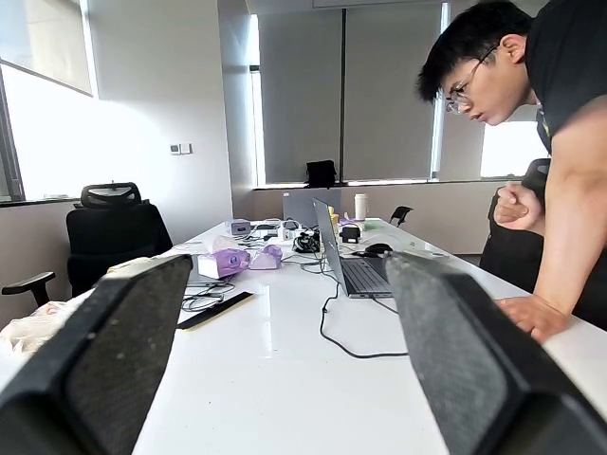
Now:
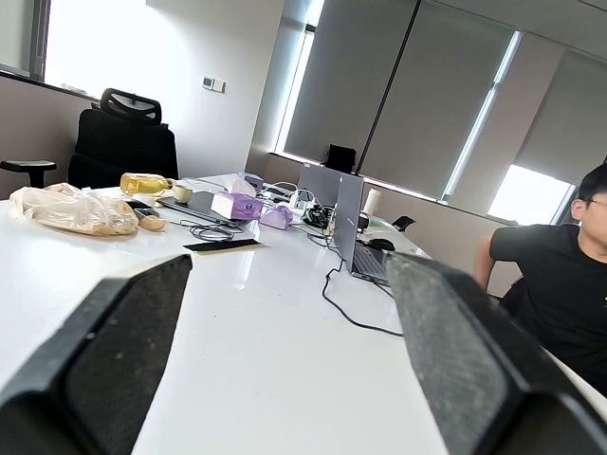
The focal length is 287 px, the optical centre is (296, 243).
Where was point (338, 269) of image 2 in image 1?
[334, 296]
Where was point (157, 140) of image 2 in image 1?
[143, 217]
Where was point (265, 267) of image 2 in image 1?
[259, 321]
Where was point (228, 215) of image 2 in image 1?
[215, 275]
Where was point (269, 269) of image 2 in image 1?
[263, 321]
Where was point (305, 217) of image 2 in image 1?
[296, 247]
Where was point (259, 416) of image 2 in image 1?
out of view
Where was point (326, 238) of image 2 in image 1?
[320, 262]
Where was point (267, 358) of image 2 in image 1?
[265, 433]
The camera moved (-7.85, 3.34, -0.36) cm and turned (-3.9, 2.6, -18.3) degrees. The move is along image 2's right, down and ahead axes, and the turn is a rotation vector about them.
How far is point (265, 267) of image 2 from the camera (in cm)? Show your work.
Match in image 1: (259, 321)
Lens distortion: small
Corrected for the turn = (259, 321) rotated by (3.9, -2.6, 18.3) degrees = (227, 284)
Parallax in x = 227 - 265 = -38 px
Pixels from centre = 227 - 296 = -69 px
Depth = (focal length * move right - pixels from centre * move ahead) / parallax = (287 * (-7.85) - (-69) * (-0.36)) / (-38) = (-2252.95 - 24.84) / (-38) = -2277.79 / (-38) = 59.9 cm
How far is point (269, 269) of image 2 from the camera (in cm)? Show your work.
Match in image 1: (263, 321)
Lens distortion: small
Corrected for the turn = (263, 321) rotated by (3.9, -2.6, 18.3) degrees = (231, 285)
Parallax in x = 231 - 269 = -38 px
Pixels from centre = 231 - 296 = -65 px
Depth = (focal length * move right - pixels from centre * move ahead) / parallax = (287 * (-7.85) - (-65) * (-0.36)) / (-38) = (-2252.95 - 23.4) / (-38) = -2276.35 / (-38) = 59.9 cm
